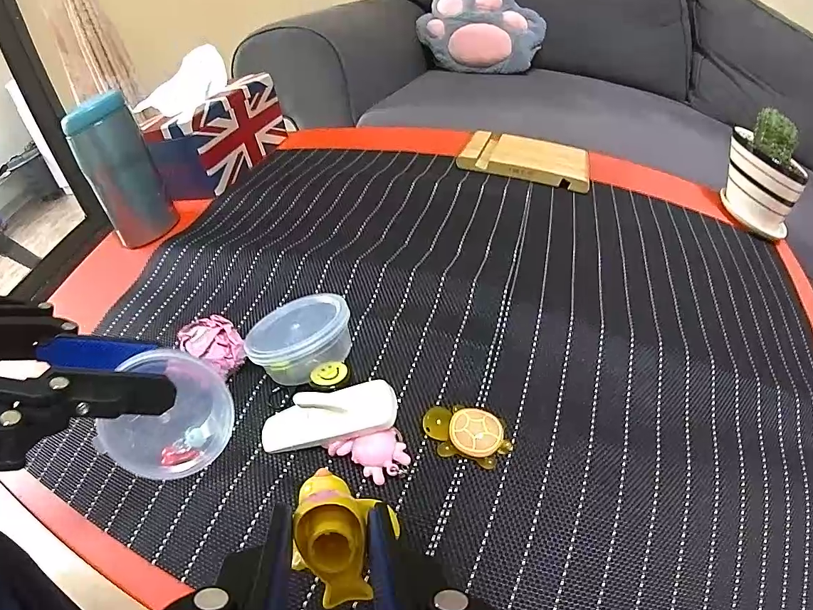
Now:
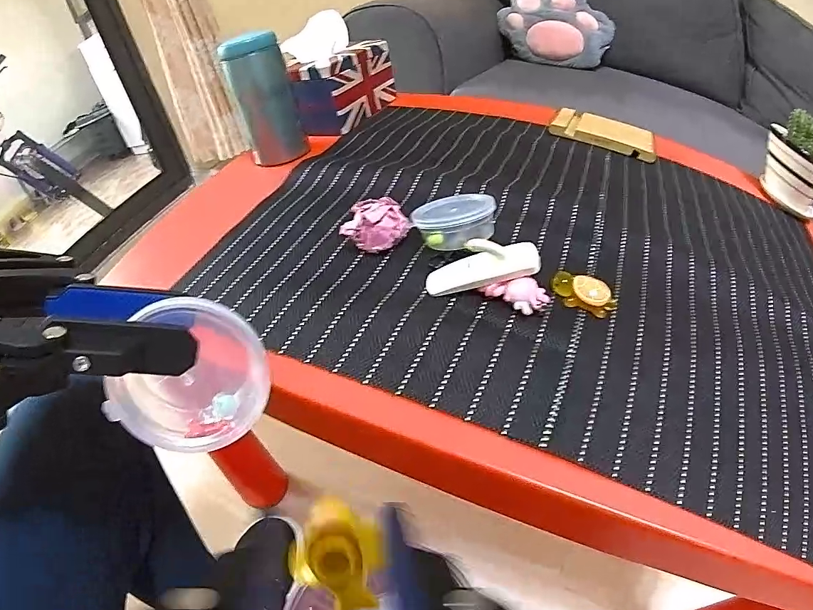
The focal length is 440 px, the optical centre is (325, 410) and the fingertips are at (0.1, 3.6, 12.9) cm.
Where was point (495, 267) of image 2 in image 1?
[337, 422]
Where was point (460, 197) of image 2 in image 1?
[314, 298]
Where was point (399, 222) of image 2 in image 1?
[231, 349]
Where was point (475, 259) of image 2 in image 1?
[311, 413]
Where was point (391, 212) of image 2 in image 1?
[222, 337]
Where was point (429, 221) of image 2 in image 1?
[263, 352]
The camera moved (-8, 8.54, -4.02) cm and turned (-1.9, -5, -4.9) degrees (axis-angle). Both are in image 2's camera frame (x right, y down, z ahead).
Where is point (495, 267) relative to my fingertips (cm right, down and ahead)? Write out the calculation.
Match in image 1: (337, 422)
Lens distortion: too large to triangulate
Estimated depth ≈ 24.0 cm
Right of the camera ≈ 10.2 cm
Down from the camera ≈ -8.6 cm
From the fingertips = (right, down, depth) - fingertips = (10.2, -8.6, 24.0) - (0.1, 3.6, 12.9) = (10.1, -12.2, 11.1) cm
Between the fingers? no
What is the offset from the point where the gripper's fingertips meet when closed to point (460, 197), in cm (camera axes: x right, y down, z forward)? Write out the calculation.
Match in image 1: (314, 298)
Lens distortion: too large to triangulate
Estimated depth ≈ 28.6 cm
Right of the camera ≈ 10.0 cm
Down from the camera ≈ -15.7 cm
From the fingertips = (right, down, depth) - fingertips = (10.0, -15.7, 28.6) - (0.1, 3.6, 12.9) = (9.9, -19.3, 15.7) cm
Between the fingers? no
